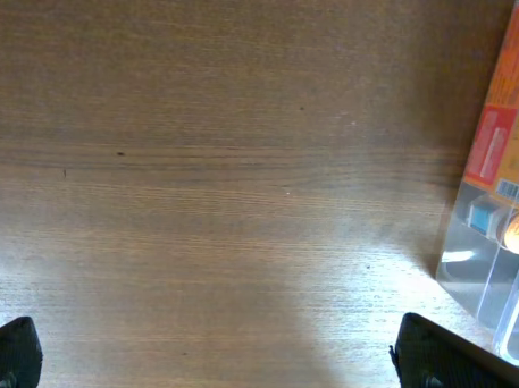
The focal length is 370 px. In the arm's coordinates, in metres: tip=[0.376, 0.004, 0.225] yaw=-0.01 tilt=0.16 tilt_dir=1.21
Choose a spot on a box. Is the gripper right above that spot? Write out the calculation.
Box: pixel (511, 261)
Spot straight below the gripper: (206, 159)
Gap right in the image ≈ 0.237 m
Gap up in the image ≈ -0.064 m
Image right, in the arm's axes = (cos(yaw), sin(yaw)) = (cos(-0.01), sin(-0.01)) = (1.000, -0.010)
Image up, in the arm's axes = (-sin(yaw), cos(yaw)) = (0.010, 1.000)
Move = gap right × image right + gap up × image up = 0.237 × (1.000, -0.010) + (-0.064) × (0.010, 1.000) = (0.236, -0.066) m
Goal = tip + move = (0.376, 0.004) + (0.236, -0.066) = (0.612, -0.062) m
Distance to move = √(0.236² + (-0.066)²) = 0.245 m
Lined up (within 0.02 m)? 0.245 ≥ 0.02, so no
